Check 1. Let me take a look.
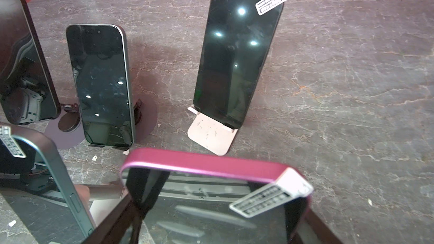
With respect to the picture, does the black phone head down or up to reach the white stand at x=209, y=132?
down
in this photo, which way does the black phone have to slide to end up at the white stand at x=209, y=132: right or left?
right
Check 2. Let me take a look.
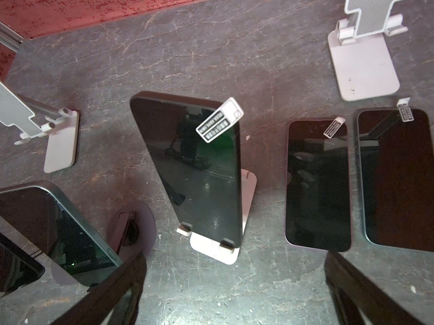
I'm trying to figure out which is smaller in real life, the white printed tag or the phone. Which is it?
the white printed tag
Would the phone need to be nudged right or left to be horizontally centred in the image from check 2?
left
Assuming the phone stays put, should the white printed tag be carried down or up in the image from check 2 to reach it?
down
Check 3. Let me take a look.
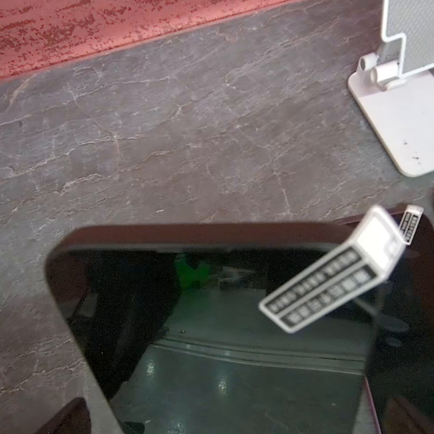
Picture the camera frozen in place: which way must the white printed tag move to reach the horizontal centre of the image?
left
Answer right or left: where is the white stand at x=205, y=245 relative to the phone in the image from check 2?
left
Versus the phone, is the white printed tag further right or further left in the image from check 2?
left
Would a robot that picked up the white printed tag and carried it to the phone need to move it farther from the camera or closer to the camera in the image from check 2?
farther
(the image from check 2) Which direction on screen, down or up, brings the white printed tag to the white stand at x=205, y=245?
down
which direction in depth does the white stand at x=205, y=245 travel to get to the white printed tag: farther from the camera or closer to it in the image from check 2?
closer
